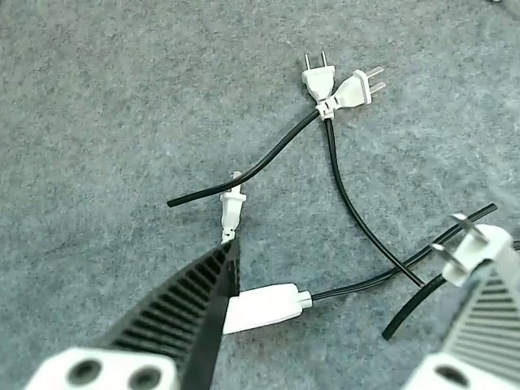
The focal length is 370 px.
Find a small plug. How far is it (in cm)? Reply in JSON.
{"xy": [318, 79], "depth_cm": 26.4}
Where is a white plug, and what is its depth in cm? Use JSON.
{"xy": [275, 304], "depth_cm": 21.0}
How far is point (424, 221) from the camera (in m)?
0.237
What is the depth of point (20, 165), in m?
0.292
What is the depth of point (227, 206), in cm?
24.0
